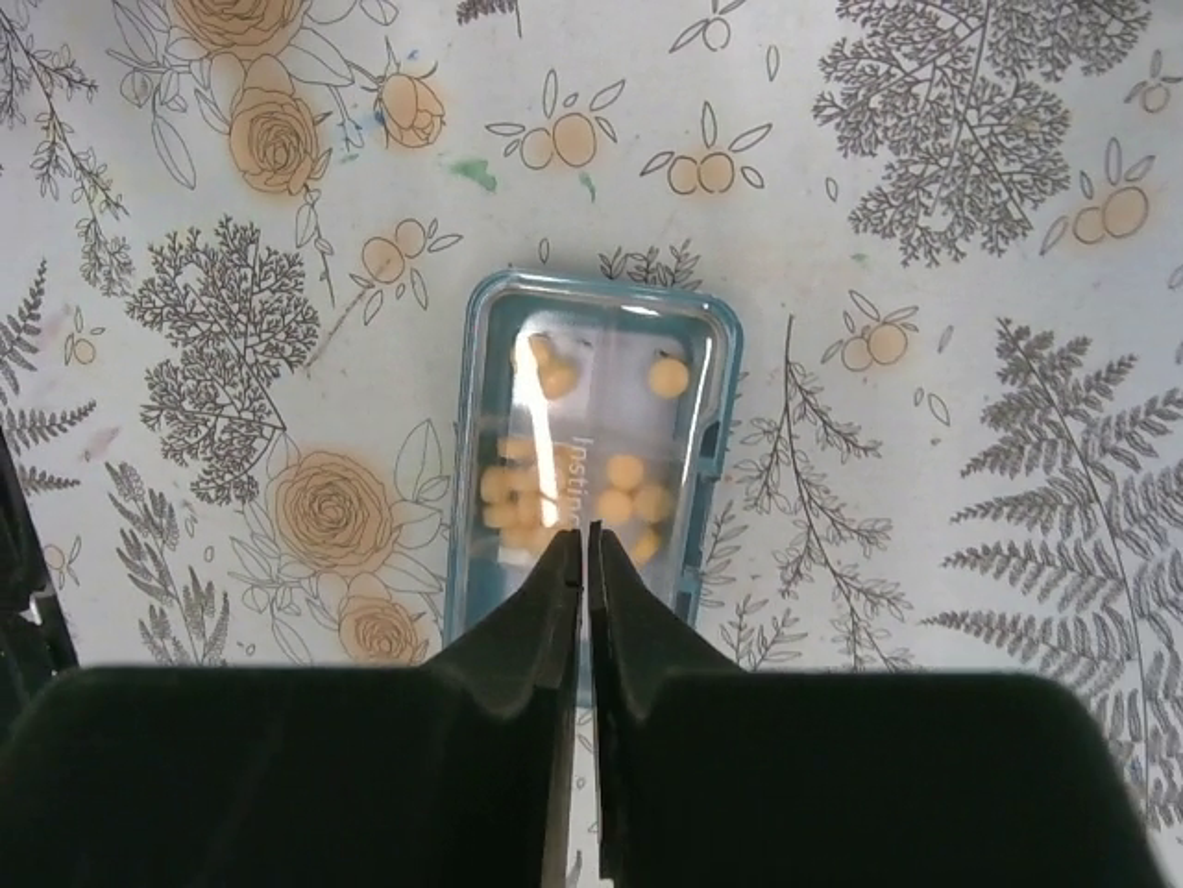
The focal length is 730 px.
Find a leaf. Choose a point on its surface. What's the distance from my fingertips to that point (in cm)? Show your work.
Where the fingertips would meet: at (585, 545), depth: about 14.9 cm
Leaf: at (170, 147), depth: about 19.9 cm
Ahead = object depth - fingertip depth = 19.9 - 14.9 = 5.0 cm
Right of the fingertips: about -11.5 cm
Down from the fingertips: about -10.4 cm
Distance = sqrt(ahead^2 + right^2 + down^2) = sqrt(5.0^2 + (-11.5)^2 + (-10.4)^2) = 16.3 cm
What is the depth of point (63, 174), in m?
0.206
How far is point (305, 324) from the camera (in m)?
0.206
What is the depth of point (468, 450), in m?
0.199
